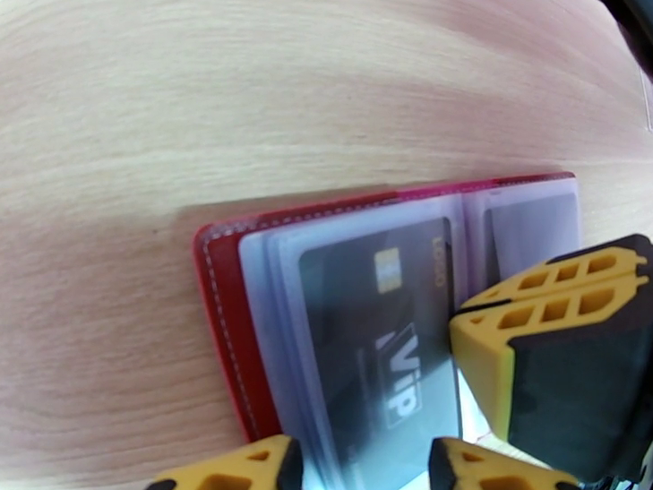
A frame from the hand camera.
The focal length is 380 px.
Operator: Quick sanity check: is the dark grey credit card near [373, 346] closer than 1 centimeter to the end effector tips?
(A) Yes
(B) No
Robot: (B) No
